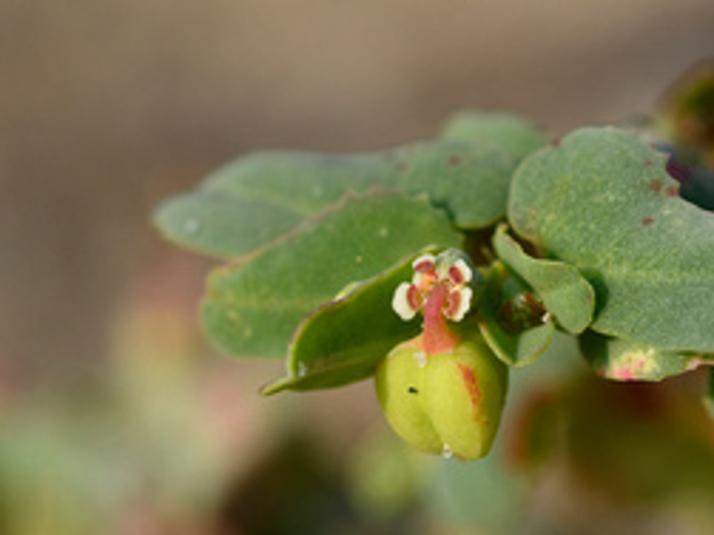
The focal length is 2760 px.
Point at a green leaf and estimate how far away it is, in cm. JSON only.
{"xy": [331, 180], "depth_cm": 8.4}
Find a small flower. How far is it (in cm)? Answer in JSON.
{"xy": [436, 291], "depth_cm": 7.8}
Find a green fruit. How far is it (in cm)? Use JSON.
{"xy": [445, 396], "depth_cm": 7.7}
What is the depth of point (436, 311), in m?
0.077
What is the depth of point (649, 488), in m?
0.122
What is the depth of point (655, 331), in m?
0.077
